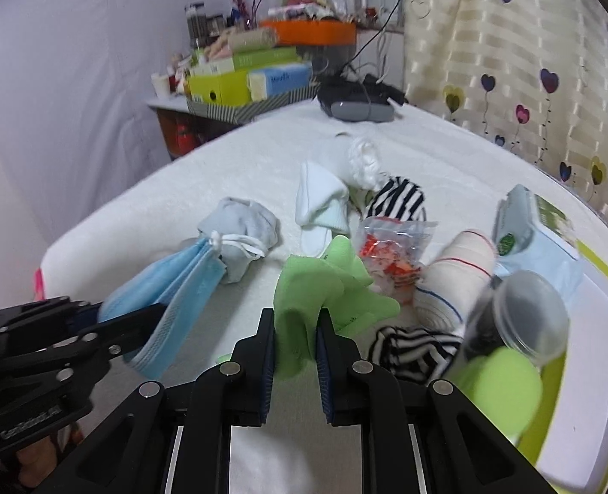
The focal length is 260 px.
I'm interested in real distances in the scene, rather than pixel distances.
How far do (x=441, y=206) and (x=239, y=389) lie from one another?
28.6 cm

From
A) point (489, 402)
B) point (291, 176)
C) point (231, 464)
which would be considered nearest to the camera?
point (489, 402)

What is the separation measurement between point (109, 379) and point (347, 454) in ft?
0.60

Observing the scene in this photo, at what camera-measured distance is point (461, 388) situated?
4.36 inches

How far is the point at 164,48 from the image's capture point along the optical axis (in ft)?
2.37

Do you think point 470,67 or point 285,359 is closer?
point 285,359

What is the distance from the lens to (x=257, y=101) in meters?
0.48

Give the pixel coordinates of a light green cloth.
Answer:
(319, 289)

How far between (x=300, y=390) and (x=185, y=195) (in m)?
0.26

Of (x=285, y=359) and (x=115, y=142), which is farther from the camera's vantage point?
(x=115, y=142)

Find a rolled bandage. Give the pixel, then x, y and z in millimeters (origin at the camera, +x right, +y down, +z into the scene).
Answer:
(456, 272), at (105, 17, 159)

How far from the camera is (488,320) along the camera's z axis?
0.459 feet

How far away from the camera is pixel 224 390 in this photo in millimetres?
67

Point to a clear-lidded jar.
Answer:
(521,315)

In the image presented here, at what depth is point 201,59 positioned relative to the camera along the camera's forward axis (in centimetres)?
66.5

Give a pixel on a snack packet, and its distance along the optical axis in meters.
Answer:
(396,251), 0.185 meters

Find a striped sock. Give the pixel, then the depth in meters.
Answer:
(401, 199), 0.214 meters

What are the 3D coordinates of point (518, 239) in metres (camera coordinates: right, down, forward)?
(0.190, -0.008, 0.177)

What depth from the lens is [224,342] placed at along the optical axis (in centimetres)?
17.6

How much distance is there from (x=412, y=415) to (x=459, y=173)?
362 millimetres

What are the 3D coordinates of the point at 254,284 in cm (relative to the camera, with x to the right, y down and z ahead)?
(-4.1, 3.0, 21.1)

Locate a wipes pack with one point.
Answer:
[529,225]

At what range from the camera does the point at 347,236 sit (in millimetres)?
216
